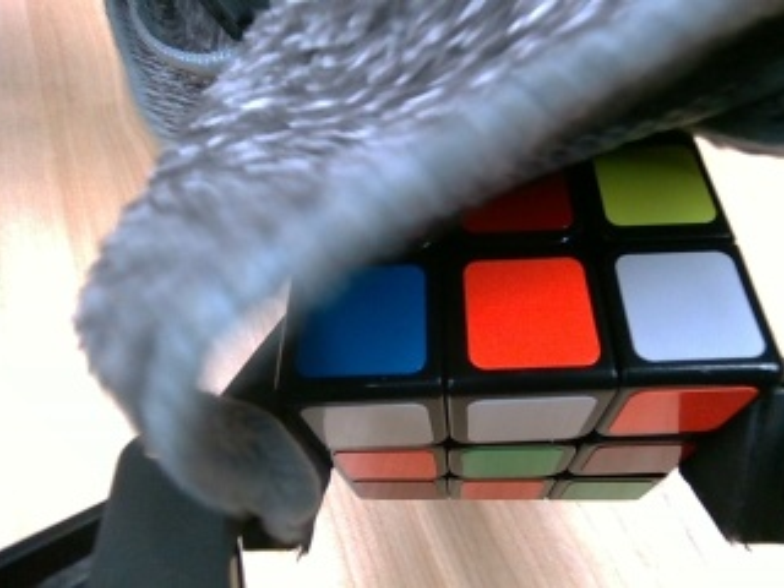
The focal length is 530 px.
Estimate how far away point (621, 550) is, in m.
0.152
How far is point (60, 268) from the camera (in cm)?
19.4
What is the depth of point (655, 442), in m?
0.077
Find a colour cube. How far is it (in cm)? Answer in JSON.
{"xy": [535, 319], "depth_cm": 6.6}
